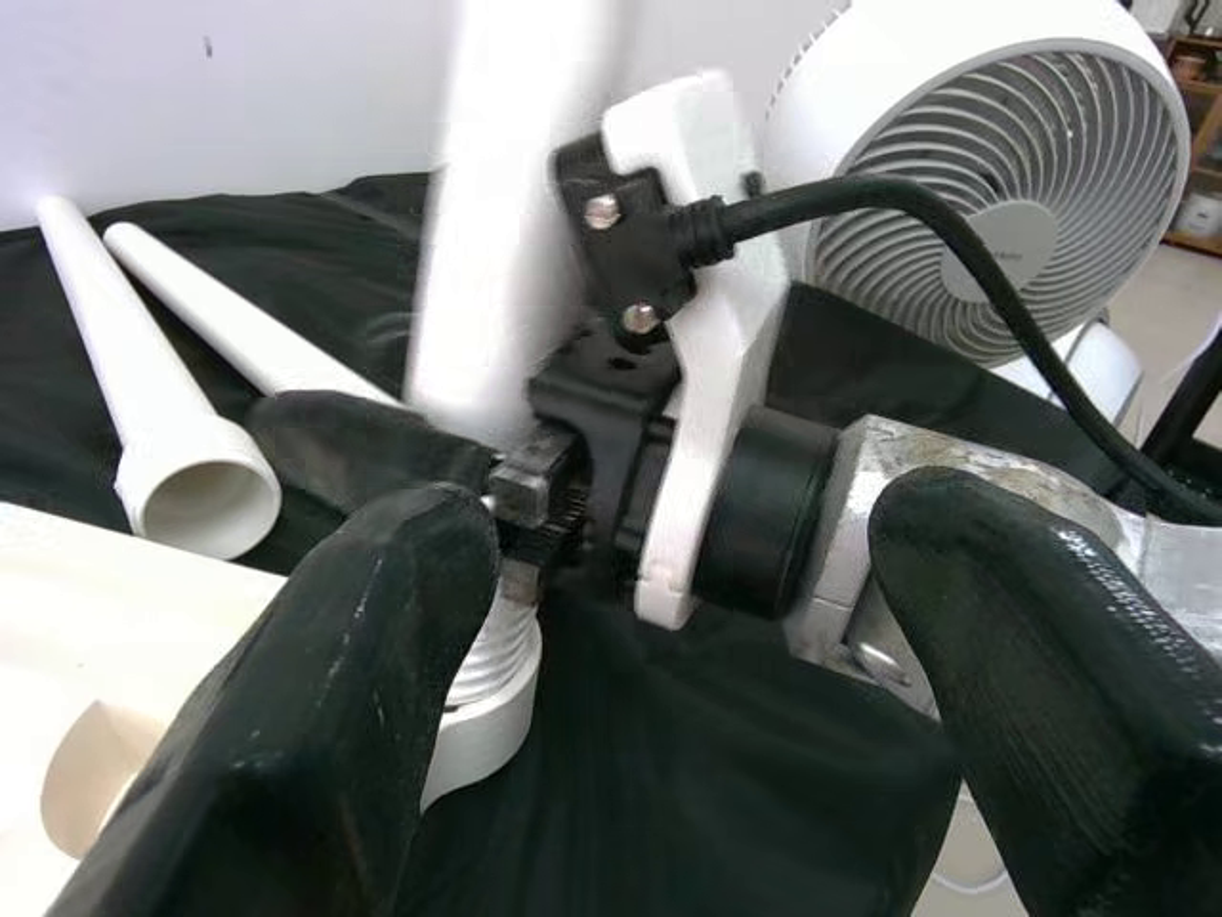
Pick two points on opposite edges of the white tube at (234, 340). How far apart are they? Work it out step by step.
True size ≈ 3.4 cm
Endpoints: (223, 358), (257, 307)
Apparent size = √((257 − 223)² + (358 − 307)²) = 61 px
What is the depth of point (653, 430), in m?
0.160
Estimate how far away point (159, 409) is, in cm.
31.3
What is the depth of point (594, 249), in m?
0.137
